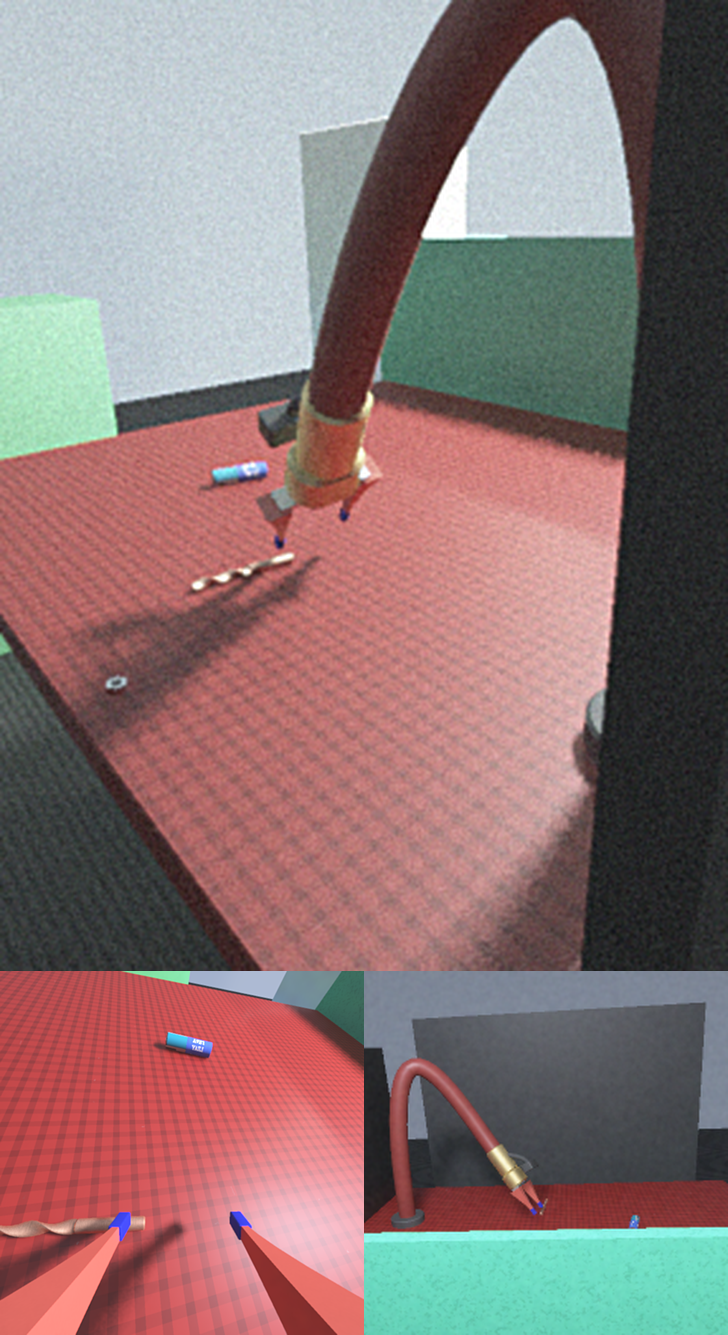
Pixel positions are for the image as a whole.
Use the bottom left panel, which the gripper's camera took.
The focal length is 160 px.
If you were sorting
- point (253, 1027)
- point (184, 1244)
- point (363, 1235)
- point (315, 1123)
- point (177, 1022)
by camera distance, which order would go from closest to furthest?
point (184, 1244)
point (363, 1235)
point (315, 1123)
point (177, 1022)
point (253, 1027)

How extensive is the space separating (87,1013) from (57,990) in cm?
9.1

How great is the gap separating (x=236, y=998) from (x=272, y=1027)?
0.16m

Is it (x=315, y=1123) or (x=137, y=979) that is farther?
(x=137, y=979)

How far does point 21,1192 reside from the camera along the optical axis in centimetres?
11.8

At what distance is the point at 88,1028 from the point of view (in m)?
0.24

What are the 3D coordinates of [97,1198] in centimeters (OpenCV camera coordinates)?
(-6.7, 3.5, 12.6)

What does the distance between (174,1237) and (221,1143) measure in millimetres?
105

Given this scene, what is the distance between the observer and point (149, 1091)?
0.20 metres

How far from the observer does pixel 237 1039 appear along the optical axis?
1.044 ft

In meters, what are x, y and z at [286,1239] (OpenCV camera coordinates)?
(0.089, 0.073, 0.136)

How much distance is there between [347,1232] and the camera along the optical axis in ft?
0.49

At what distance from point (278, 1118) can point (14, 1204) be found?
281 mm

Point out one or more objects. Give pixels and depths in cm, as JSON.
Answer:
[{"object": "battery", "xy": [188, 1045], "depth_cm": 24.2}]

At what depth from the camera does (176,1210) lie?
0.13 metres

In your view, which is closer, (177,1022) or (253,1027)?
(177,1022)

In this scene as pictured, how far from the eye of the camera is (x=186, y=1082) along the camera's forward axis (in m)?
0.22

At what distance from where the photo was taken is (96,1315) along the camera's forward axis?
0.09 m
